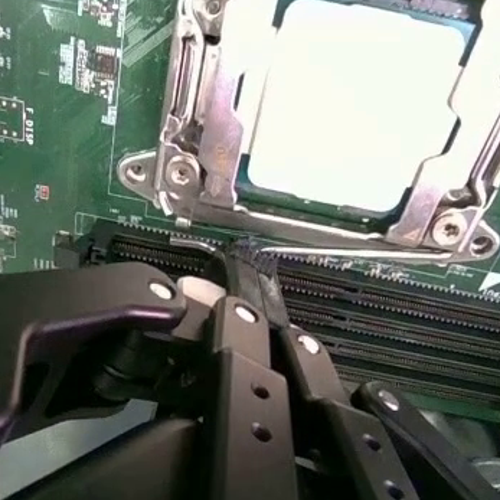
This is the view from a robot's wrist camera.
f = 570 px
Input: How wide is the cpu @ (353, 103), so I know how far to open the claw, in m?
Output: Just about 0.043 m.
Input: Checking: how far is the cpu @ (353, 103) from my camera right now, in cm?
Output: It's about 12.7 cm away.
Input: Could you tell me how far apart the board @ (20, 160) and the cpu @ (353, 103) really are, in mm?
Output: I get 86 mm.
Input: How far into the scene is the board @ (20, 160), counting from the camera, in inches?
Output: 6.0 in, roughly.
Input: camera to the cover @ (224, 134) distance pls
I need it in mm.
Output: Maybe 135 mm.
